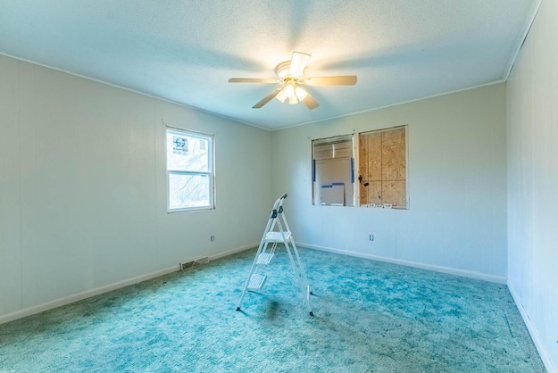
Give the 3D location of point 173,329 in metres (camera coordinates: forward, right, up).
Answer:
(2.30, -0.96, -1.31)

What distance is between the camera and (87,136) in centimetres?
302

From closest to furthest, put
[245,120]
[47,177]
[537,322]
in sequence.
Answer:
[537,322] < [47,177] < [245,120]

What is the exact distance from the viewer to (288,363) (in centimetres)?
184

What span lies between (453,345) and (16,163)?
4339mm

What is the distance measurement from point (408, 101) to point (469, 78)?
883 millimetres

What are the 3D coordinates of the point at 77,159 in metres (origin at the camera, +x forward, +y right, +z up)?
(2.95, -2.36, 0.32)

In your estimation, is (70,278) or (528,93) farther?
(70,278)

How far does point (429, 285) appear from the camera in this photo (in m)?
3.24

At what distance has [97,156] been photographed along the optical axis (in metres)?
3.11

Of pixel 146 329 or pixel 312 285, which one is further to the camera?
pixel 312 285

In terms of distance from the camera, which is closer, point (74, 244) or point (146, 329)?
point (146, 329)

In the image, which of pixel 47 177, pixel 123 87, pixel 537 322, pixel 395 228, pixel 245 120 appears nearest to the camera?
pixel 537 322

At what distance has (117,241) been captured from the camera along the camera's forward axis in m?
3.29

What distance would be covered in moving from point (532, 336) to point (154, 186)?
174 inches

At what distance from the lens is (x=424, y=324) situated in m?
2.34

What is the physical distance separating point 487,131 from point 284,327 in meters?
3.56

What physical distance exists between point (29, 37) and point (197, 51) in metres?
1.41

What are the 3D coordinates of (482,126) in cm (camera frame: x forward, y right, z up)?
(340, 274, 81)

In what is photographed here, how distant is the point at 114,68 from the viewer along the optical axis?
9.15 ft

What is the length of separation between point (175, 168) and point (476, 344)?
4101mm

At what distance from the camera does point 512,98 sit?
2894 mm

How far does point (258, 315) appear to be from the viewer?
8.34 ft
